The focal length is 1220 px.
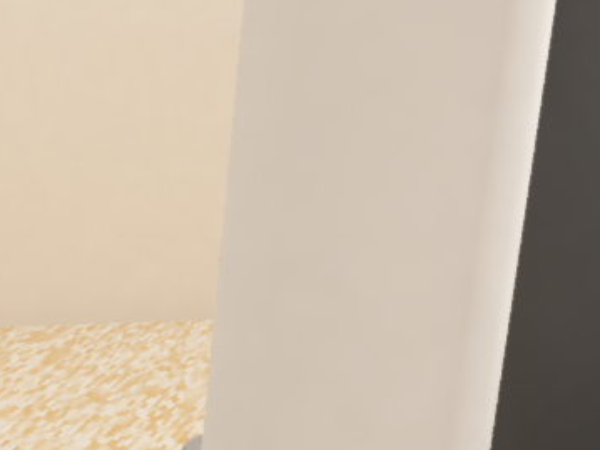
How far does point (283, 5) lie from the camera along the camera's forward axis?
11.44 inches

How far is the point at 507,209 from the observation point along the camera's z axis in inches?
12.03

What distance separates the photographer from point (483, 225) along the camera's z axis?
0.986 ft

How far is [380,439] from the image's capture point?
304 millimetres

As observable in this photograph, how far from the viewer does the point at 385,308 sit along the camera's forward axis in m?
0.295

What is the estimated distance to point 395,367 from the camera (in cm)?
30.0
